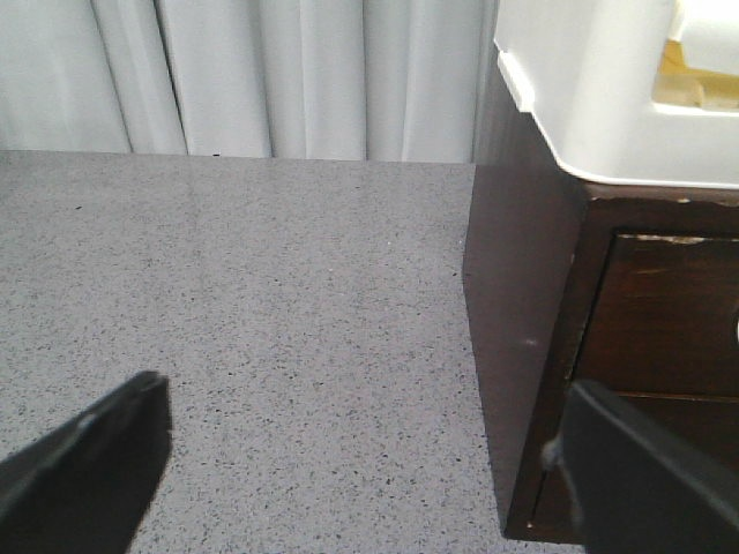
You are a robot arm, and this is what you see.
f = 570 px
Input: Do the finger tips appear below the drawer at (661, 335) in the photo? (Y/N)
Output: Y
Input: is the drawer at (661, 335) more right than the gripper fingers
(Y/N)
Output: Y
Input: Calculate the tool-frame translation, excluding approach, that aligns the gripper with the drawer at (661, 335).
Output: 0.118 meters right, then 0.040 meters down
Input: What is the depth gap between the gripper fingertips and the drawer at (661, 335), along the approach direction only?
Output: around 0.105 meters
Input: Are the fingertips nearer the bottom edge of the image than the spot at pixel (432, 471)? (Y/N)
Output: N
